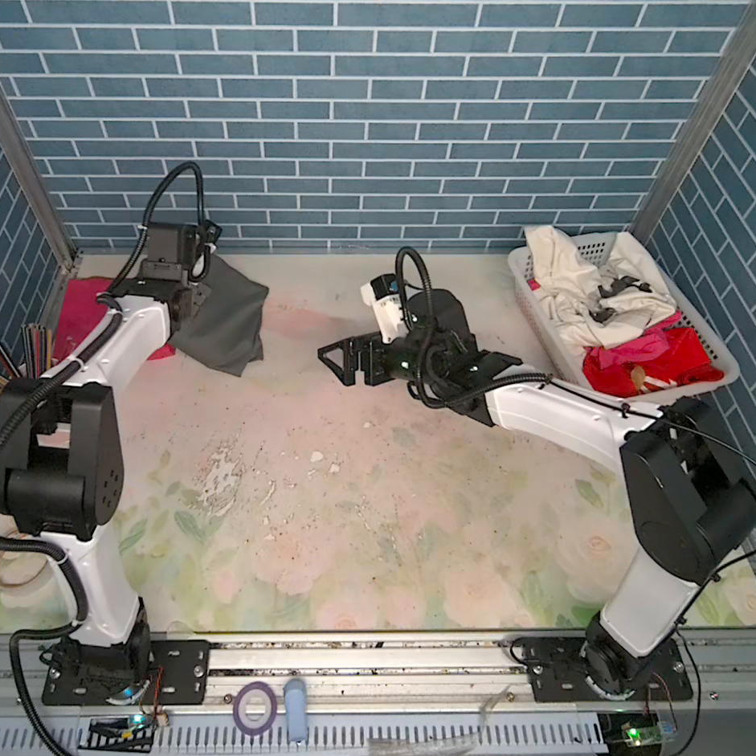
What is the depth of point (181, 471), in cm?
92.6
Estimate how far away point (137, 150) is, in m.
1.084
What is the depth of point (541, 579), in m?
0.833
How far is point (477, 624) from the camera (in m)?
0.794
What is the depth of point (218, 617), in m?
0.800
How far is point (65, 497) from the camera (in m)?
0.506
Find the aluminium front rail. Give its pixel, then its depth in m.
(444, 707), 0.732 m
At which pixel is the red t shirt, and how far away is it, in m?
(687, 362), 0.956 m
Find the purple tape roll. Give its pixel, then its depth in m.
(252, 731), 0.714 m
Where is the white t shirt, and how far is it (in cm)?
(611, 302), 102.0 cm
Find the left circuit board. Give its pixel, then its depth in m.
(136, 735), 0.735 m
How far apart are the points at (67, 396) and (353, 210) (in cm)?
75.0
